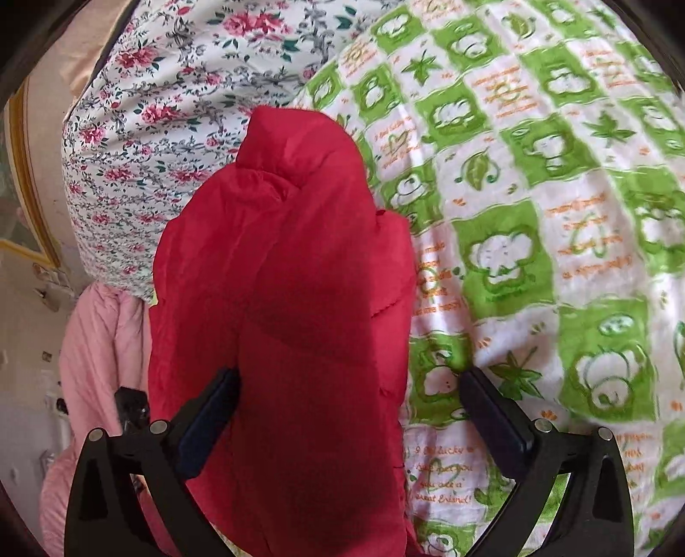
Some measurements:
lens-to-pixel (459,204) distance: 10.8 centimetres.
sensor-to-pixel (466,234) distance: 10.4 centimetres.
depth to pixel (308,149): 12.5 centimetres.
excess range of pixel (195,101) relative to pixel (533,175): 10.6 centimetres.
